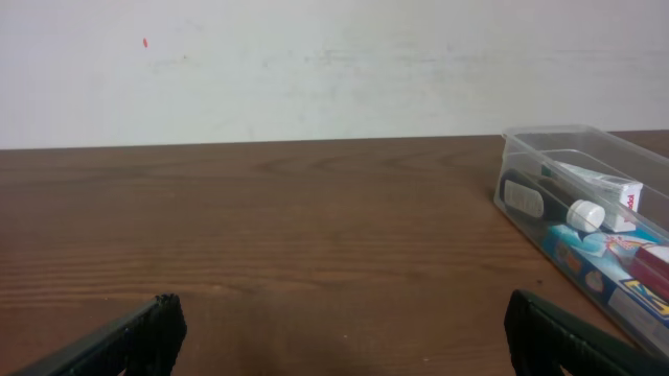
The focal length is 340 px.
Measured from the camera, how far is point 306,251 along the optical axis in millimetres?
363

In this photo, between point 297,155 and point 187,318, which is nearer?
point 187,318

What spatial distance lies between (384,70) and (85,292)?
495 mm

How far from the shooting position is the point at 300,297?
0.310 meters

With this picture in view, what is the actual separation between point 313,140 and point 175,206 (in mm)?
268

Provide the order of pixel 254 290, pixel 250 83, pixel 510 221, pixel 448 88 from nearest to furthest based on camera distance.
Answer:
pixel 254 290, pixel 510 221, pixel 250 83, pixel 448 88

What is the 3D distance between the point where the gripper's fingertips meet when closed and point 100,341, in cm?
5.4

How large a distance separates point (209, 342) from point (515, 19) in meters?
0.620

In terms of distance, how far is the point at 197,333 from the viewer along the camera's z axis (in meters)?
0.275

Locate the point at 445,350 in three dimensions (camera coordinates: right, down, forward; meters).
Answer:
(0.085, 0.127, 0.266)

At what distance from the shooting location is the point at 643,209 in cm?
36.0

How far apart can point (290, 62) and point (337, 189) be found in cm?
22.7

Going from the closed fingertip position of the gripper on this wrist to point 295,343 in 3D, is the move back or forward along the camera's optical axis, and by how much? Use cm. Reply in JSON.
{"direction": "forward", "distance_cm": 17.4}

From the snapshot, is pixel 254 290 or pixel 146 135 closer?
pixel 254 290

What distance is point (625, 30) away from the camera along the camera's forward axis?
573mm

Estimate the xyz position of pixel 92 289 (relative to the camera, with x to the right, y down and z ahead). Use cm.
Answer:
(-22.7, 9.4, 31.1)

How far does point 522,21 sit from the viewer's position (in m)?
0.546

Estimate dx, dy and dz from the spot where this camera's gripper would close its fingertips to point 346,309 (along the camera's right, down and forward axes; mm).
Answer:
(9, 73, 204)

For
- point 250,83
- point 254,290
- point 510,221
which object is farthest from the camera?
point 250,83

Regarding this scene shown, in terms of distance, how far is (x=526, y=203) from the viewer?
38.6 centimetres

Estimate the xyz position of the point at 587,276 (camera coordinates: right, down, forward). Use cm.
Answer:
(23.3, 8.2, 31.3)

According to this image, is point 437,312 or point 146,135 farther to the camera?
point 146,135

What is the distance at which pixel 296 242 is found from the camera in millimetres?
374

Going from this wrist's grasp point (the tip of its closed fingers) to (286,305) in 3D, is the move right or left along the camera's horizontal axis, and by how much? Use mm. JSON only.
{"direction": "left", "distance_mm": 44}

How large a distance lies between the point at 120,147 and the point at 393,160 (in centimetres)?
46.5

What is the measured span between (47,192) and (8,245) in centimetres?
11.3

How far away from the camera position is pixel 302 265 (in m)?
0.344
